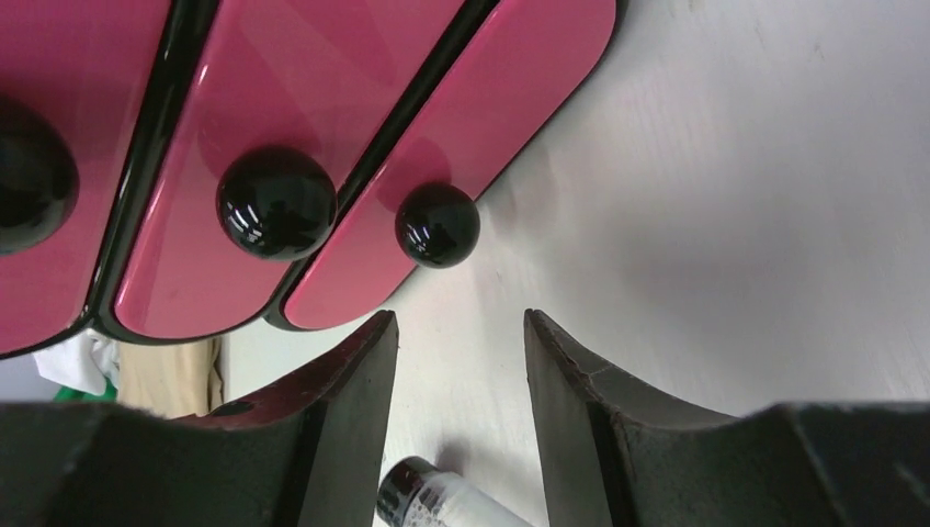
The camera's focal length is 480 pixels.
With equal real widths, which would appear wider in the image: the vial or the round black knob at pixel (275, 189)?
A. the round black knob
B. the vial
A
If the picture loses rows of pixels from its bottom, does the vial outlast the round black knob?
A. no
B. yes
A
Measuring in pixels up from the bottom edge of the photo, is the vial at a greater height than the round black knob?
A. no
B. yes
A
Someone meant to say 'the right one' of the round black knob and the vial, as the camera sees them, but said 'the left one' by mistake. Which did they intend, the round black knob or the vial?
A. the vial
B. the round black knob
A
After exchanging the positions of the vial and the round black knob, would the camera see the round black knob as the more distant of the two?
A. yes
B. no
A
